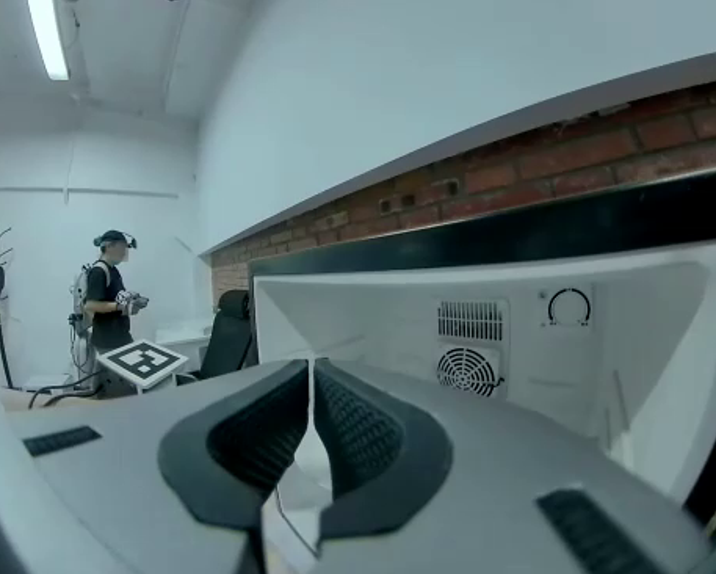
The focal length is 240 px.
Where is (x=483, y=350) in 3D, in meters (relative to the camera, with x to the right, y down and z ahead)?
(0.160, 0.083, 0.297)

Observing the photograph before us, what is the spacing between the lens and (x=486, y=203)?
0.458 meters

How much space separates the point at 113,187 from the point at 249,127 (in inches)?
81.33

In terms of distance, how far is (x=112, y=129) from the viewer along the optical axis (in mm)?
1354

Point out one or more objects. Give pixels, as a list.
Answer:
- person (105, 287)

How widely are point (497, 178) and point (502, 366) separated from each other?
0.361 m

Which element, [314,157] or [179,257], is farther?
[179,257]

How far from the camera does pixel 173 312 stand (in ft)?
6.895

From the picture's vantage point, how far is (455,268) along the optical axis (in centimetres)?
10.7

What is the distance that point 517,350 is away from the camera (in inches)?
10.48

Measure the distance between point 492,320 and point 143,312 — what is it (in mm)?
2851

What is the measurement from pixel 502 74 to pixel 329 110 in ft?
1.453

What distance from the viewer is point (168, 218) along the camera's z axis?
78.53 inches

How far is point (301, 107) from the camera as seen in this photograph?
626 mm

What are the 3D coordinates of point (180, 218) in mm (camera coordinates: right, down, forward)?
(-1936, -707, 2088)

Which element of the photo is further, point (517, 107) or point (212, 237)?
point (212, 237)

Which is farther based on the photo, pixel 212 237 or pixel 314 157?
pixel 212 237

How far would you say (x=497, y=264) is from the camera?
0.304 feet
